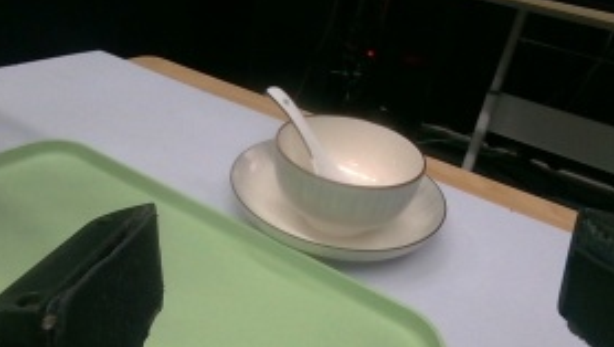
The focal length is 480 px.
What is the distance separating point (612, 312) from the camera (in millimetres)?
72

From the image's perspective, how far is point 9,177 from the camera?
38.4cm

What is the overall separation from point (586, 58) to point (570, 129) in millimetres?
351

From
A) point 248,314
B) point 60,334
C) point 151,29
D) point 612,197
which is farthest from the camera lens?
point 612,197

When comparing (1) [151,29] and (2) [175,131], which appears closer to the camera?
(2) [175,131]

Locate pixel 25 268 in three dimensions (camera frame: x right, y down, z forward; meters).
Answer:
(-0.177, 0.060, 0.299)

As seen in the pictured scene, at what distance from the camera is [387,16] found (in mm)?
2143

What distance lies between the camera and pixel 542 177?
210.0 centimetres

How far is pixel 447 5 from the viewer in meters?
2.02

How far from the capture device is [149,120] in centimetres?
52.2

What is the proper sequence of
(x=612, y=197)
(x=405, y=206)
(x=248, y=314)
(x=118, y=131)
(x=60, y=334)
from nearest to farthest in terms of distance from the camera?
(x=60, y=334)
(x=248, y=314)
(x=405, y=206)
(x=118, y=131)
(x=612, y=197)

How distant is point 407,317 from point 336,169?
0.14 metres

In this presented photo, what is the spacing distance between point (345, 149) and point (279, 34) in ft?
5.00

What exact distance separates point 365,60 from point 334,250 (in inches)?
79.34

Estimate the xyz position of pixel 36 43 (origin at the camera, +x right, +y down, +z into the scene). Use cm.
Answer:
(-58.8, -28.2, 106.9)

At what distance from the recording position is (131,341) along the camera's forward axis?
3.21 inches

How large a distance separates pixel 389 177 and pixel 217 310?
0.17 m

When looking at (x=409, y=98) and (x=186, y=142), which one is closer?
(x=186, y=142)

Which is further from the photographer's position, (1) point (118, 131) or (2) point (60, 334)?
(1) point (118, 131)

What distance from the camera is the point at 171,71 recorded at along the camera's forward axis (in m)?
0.78

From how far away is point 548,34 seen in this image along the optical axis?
187.2 centimetres

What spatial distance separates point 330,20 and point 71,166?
1572mm

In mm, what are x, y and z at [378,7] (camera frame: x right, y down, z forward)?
(312, -715, 2129)
